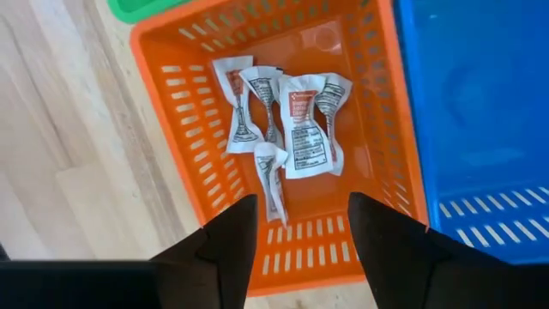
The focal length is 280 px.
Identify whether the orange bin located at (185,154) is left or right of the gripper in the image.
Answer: left
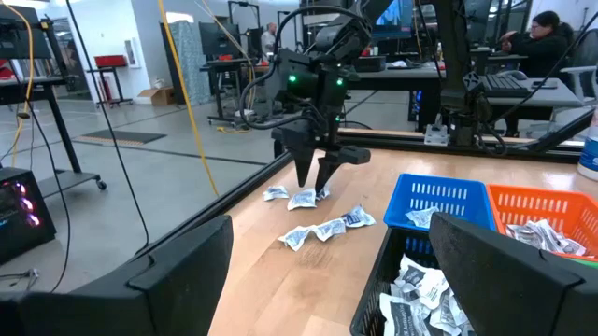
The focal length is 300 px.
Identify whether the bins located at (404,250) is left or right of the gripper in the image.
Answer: right
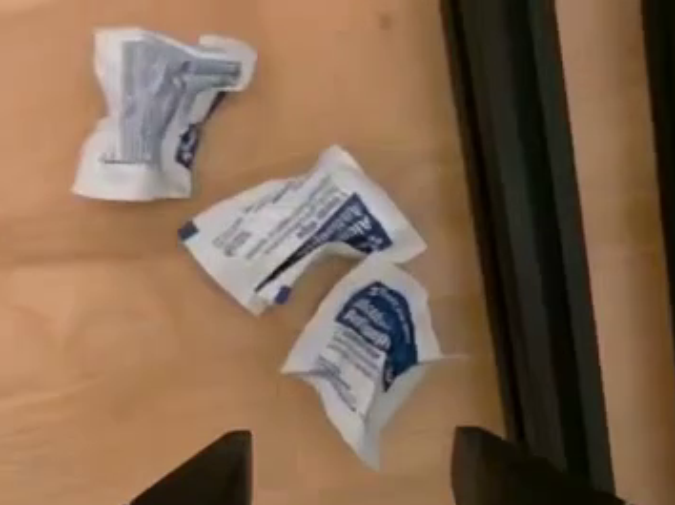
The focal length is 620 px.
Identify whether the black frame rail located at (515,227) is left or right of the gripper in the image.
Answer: right
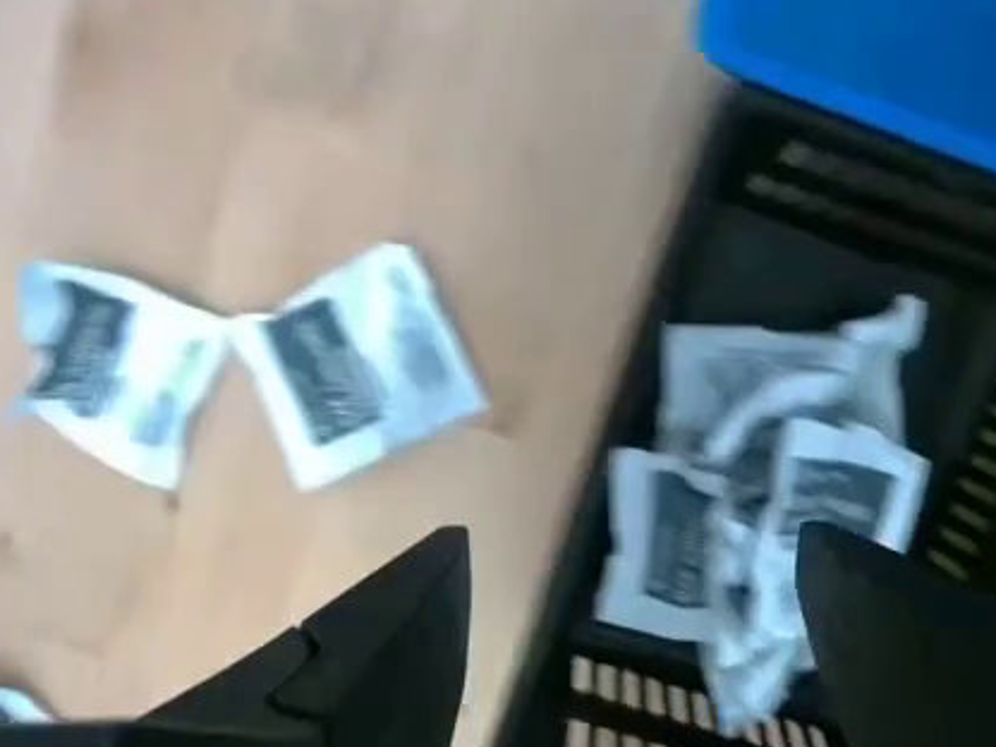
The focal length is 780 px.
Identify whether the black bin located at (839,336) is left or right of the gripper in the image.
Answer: right
